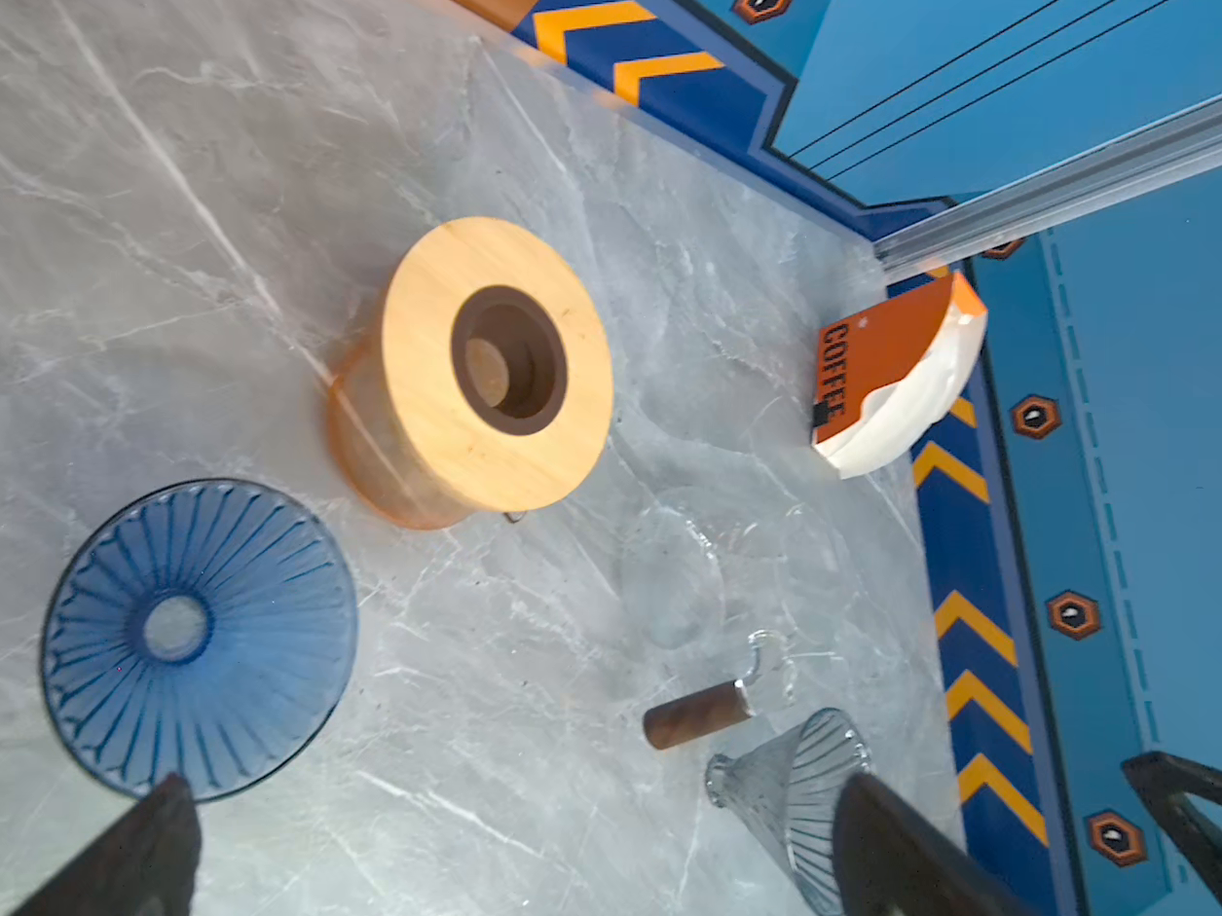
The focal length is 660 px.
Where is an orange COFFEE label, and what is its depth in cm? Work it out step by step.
Location: (896, 375)
Edge pixels: (869, 308), (925, 432)
Apparent span = √((925 - 869)² + (432 - 308)²) = 136 px
Real span ≈ 11.8 cm
Distance from the camera = focal length × real span / apparent span = 660 × 11.8 / 136 = 57.3 cm
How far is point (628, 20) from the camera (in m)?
0.49
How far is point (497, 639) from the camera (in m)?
0.37
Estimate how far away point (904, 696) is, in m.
0.65
